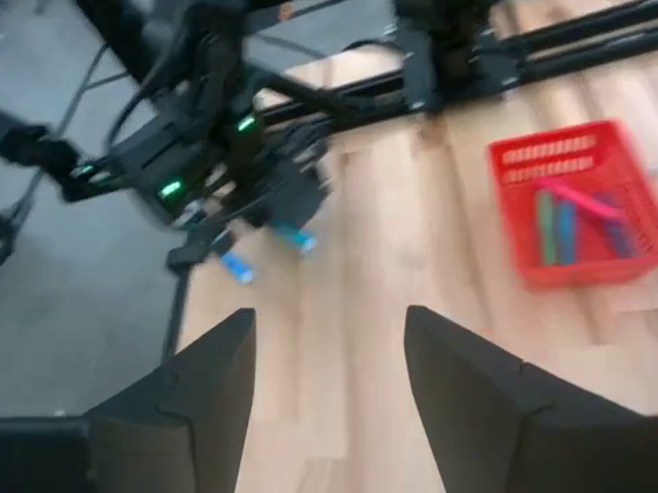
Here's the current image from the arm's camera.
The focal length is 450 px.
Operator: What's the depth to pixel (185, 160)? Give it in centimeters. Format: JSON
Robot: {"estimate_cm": 34.7}
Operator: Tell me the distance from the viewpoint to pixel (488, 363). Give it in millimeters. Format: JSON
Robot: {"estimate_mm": 76}
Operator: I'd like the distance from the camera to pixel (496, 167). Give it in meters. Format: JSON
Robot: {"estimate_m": 0.463}
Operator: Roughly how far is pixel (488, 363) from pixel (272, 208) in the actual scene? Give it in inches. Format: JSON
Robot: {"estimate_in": 14.4}
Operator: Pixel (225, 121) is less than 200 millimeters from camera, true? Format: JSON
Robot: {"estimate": false}
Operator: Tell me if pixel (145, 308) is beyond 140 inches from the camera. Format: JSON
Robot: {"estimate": false}
